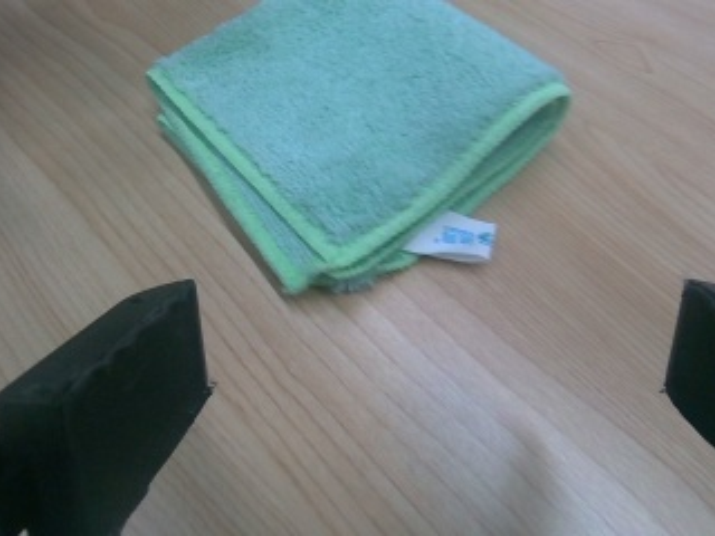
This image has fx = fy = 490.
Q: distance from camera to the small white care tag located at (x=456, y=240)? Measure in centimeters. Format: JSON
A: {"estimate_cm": 17.4}
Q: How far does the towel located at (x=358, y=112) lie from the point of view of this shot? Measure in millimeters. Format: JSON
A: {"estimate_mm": 183}
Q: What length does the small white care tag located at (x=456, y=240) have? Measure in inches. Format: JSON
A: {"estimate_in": 1.0}
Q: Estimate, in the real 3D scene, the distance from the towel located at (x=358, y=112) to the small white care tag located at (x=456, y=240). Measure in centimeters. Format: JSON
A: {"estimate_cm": 6.1}
